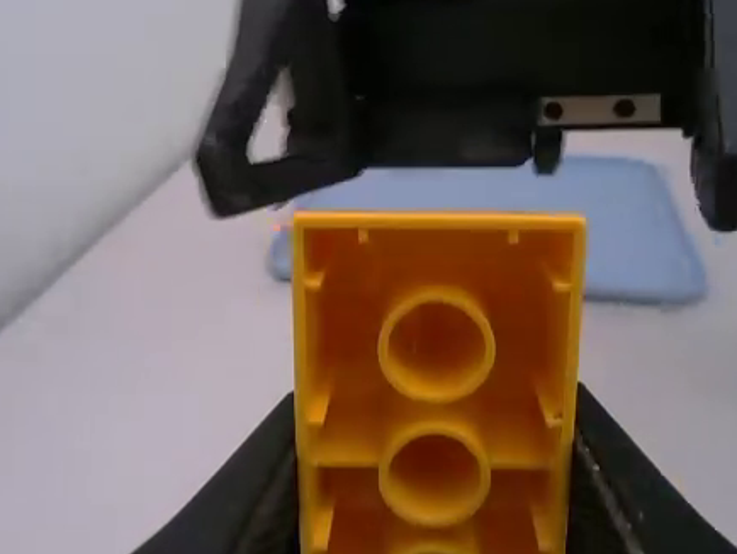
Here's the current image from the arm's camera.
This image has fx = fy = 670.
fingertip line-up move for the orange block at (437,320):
Right by 0.00 metres and up by 0.02 metres.
